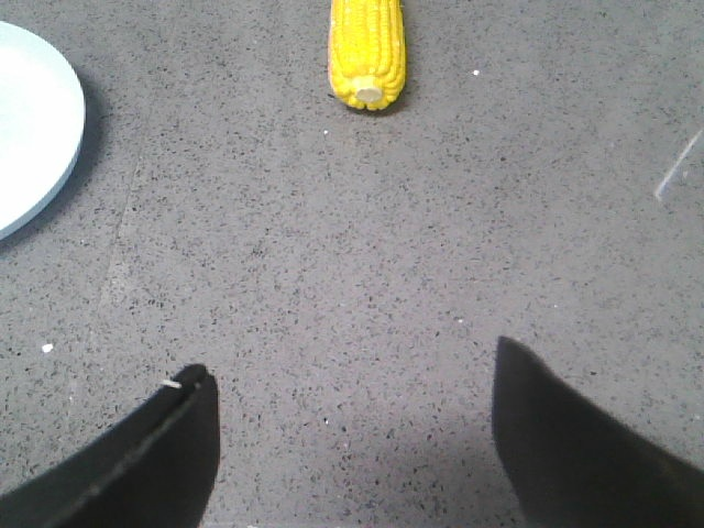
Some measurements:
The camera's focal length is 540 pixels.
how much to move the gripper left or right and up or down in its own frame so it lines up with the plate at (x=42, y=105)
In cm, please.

21.2 to the left and 3.4 up

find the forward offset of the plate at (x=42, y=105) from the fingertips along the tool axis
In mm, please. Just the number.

281

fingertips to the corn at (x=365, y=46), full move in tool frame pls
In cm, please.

0.6 to the right, 7.1 up and 27.2 forward

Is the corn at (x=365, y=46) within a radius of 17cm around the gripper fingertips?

No

